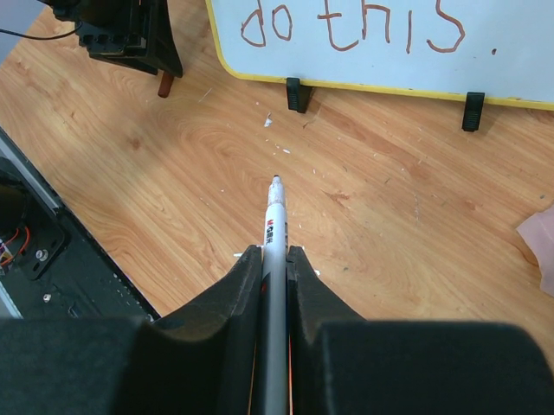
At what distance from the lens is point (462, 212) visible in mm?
299

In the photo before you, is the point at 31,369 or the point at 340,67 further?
the point at 340,67

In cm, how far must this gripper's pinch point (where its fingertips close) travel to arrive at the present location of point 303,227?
20.0

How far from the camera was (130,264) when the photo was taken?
411mm

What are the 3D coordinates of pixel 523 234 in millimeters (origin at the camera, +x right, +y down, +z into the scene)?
(177, 20, 258)

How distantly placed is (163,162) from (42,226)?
0.581 feet

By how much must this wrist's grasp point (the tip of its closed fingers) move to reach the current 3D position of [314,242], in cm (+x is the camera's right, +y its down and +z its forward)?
(3.5, 1.3, 19.1)

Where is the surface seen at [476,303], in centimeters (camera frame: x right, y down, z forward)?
(15.4, 7.4, 27.9)

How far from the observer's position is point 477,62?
274 mm

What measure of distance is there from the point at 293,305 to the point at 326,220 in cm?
25.1

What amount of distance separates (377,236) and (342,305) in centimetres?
24.6

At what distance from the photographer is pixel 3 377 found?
32mm

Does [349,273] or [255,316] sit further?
[349,273]

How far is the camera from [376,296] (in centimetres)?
30.8

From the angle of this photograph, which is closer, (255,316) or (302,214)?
(255,316)

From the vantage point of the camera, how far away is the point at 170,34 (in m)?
0.42

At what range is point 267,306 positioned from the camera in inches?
4.37

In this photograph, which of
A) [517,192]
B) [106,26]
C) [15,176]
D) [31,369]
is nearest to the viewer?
[31,369]

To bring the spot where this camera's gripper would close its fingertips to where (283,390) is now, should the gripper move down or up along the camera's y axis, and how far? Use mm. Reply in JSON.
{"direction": "down", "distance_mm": 26}

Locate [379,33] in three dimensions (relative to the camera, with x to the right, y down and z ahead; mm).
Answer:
(83, -141, 295)

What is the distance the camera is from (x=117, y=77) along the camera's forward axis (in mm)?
498

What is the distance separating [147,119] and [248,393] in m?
0.42

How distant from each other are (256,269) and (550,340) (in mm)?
256

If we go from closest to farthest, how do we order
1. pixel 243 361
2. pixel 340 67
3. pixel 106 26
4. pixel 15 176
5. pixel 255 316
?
pixel 243 361 → pixel 255 316 → pixel 340 67 → pixel 106 26 → pixel 15 176

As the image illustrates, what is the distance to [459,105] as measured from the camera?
321mm

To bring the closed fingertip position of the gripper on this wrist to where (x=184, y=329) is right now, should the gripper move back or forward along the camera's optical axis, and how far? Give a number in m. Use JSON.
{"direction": "back", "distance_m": 0.081}

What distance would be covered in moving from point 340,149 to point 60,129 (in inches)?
15.49
